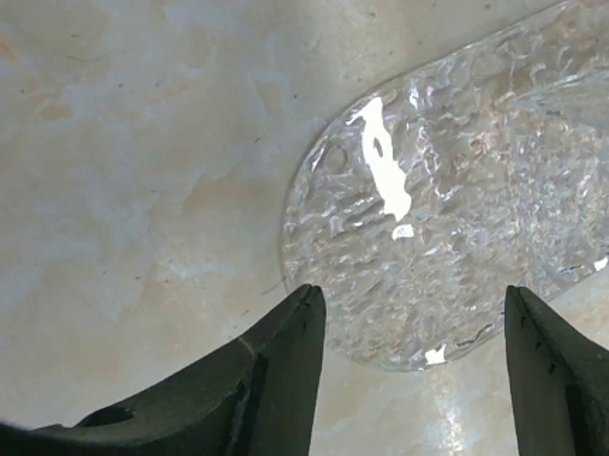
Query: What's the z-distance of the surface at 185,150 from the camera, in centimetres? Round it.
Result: 19 cm
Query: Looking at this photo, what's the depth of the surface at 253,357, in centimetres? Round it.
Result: 10 cm
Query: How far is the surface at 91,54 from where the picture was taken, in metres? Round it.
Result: 0.18 m
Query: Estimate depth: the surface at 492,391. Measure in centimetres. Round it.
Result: 27 cm
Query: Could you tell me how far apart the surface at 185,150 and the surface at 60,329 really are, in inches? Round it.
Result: 3 in
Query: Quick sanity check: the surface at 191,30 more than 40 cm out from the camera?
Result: no
